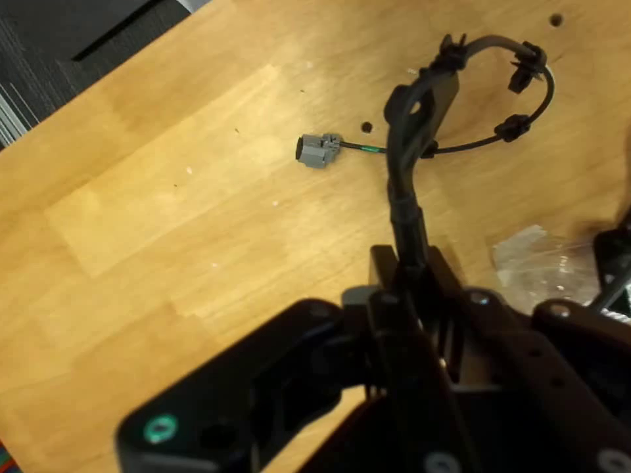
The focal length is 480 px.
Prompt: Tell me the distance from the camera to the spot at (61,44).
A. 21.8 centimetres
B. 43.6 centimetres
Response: B

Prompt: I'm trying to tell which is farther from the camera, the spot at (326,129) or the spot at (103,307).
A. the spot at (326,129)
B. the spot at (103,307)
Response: B

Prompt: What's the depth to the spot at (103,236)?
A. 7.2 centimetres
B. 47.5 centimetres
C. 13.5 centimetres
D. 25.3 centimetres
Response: B

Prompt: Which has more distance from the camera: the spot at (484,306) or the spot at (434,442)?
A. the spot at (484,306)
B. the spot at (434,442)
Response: A

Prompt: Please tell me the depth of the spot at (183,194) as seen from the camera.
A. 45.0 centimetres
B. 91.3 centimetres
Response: A

